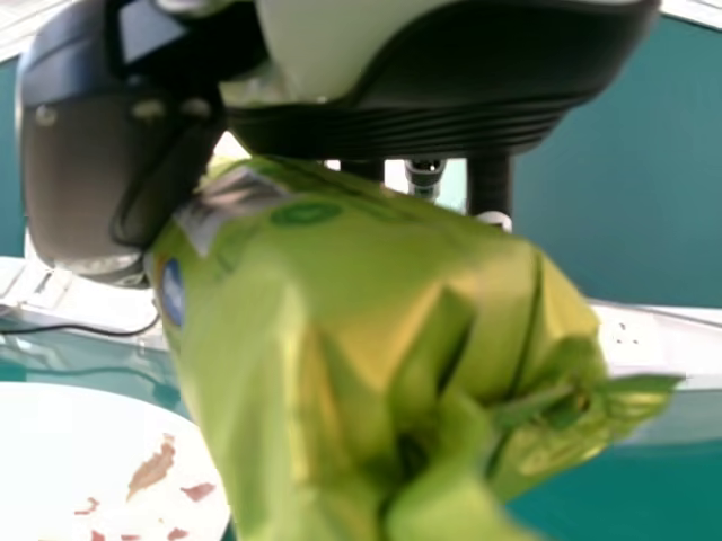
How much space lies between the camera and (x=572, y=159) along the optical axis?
53.7 cm

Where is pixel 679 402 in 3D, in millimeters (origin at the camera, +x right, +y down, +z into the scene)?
(335, 150, 404)

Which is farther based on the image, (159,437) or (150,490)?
(159,437)

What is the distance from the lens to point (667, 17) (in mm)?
502

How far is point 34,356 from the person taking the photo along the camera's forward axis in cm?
40.2

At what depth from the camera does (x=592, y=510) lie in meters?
0.27

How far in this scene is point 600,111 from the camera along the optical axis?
52.8 cm

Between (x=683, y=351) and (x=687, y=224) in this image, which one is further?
(x=687, y=224)

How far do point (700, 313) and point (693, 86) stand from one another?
343mm

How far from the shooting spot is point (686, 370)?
435 millimetres

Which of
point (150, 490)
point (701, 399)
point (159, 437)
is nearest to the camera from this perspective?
point (150, 490)

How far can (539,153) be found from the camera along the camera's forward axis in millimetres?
541

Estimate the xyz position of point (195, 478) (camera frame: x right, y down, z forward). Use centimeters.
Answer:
(-10.1, 11.1, 20.0)

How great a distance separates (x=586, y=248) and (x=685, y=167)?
0.675 feet

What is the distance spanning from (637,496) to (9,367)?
63.4 cm

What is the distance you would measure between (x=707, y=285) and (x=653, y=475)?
366 mm

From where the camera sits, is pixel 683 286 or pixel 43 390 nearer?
pixel 43 390

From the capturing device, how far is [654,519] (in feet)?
0.81

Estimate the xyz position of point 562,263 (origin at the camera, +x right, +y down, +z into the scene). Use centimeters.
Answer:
(23.7, -1.1, 54.1)

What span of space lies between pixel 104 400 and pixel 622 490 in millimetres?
397

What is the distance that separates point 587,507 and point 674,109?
55.6cm

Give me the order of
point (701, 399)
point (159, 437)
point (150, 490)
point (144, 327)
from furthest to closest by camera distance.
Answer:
1. point (144, 327)
2. point (701, 399)
3. point (159, 437)
4. point (150, 490)

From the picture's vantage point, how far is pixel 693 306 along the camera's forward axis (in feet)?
1.71
